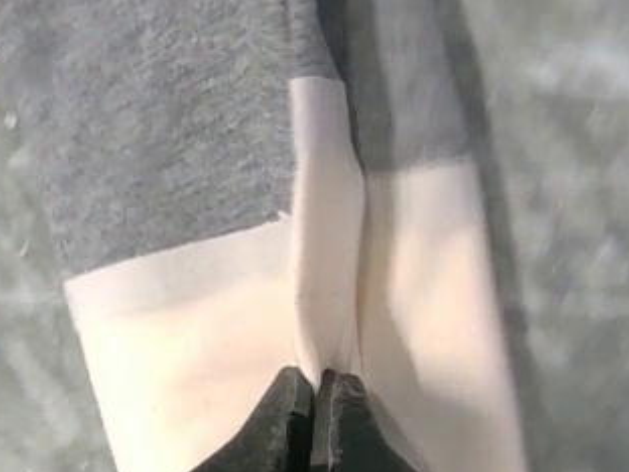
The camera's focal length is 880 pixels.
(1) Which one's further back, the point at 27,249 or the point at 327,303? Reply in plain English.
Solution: Farther: the point at 27,249
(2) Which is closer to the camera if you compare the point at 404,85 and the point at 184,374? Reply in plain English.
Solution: That would be the point at 404,85.
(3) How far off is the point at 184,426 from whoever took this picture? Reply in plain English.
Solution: Approximately 16.6 centimetres.
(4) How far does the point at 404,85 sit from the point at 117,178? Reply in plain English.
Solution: Looks like 6.0 centimetres.
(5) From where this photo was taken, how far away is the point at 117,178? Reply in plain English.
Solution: 16.8 centimetres.
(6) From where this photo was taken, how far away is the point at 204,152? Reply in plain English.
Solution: Roughly 15.9 centimetres from the viewpoint.
